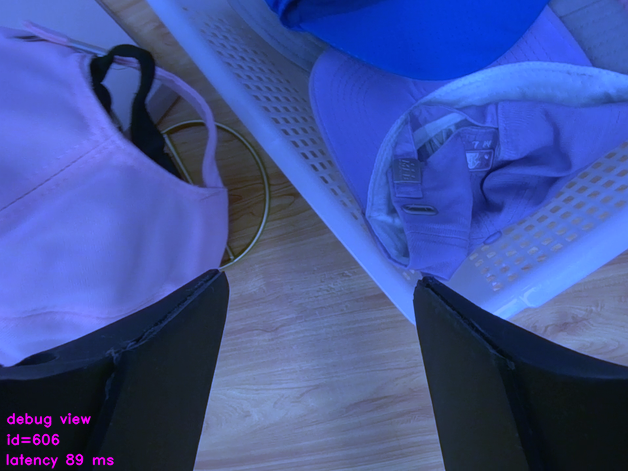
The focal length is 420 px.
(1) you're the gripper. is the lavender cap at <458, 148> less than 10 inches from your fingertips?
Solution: yes
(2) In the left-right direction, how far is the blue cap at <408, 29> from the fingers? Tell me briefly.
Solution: Close to 2.3 inches to the right.
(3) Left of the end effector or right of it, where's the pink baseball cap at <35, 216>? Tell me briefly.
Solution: Confirmed: left.
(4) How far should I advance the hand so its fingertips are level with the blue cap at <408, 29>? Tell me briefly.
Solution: 7.8 inches from the fingertips.
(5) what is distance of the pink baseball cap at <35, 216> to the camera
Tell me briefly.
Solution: I'd estimate 6.8 inches.
